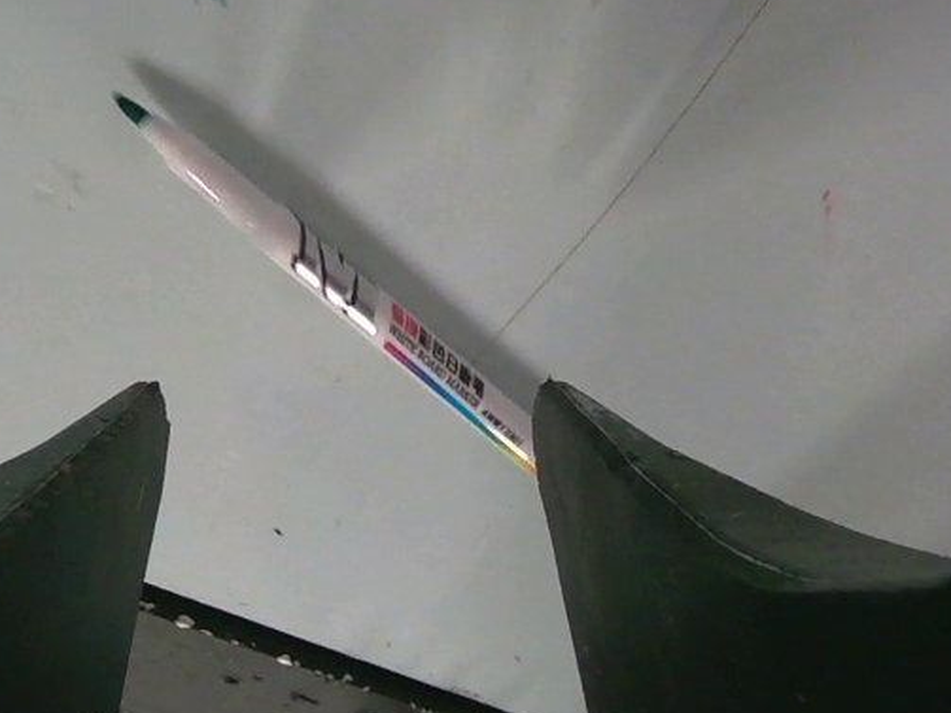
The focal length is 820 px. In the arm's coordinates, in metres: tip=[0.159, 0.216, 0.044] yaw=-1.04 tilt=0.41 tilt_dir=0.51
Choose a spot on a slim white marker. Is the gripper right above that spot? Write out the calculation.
Slim white marker: at (278, 231)
Going straight down, the gripper lands at: (351, 319)
Gap right in the image ≈ -0.015 m
Gap up in the image ≈ 0.020 m
Image right, in the arm's axes = (cos(yaw), sin(yaw)) = (cos(-1.04), sin(-1.04)) = (0.506, -0.862)
Image up, in the arm's axes = (-sin(yaw), cos(yaw)) = (0.862, 0.506)
Move = gap right × image right + gap up × image up = -0.015 × (0.506, -0.862) + 0.020 × (0.862, 0.506) = (0.010, 0.023) m
Goal = tip + move = (0.159, 0.216) + (0.010, 0.023) = (0.169, 0.239) m
Distance to move = √(0.010² + 0.023²) = 0.025 m
Lined up (within 0.02 m)? 0.025 ≥ 0.02, so no
